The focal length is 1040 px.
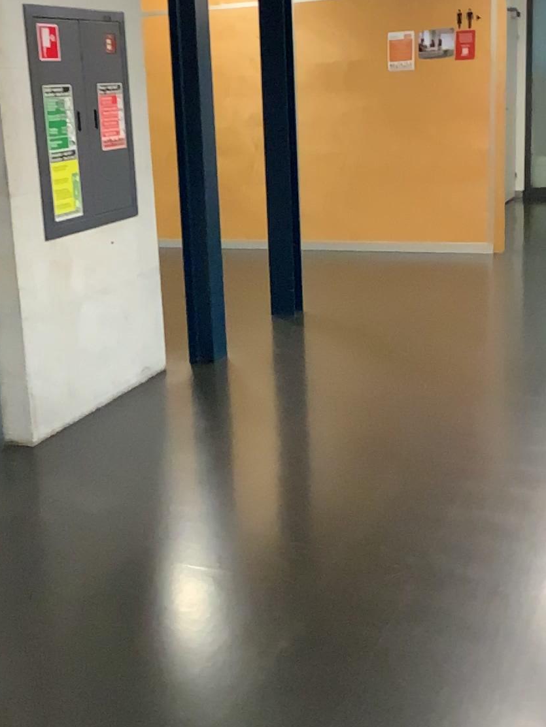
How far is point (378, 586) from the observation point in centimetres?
305

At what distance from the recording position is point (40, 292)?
438cm

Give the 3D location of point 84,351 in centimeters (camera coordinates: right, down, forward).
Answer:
(-86, -5, 473)

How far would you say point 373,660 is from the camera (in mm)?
2677

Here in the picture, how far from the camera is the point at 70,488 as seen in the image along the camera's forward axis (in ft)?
12.7

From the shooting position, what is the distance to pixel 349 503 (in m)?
3.63

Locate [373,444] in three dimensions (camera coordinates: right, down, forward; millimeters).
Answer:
(397, 319, 4163)

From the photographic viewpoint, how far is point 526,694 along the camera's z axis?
8.25 ft

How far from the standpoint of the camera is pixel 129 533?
3477 mm

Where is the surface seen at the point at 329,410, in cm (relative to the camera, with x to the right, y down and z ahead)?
(25, 20, 458)

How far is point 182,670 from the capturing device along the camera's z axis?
2656mm

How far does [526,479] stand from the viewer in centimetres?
379
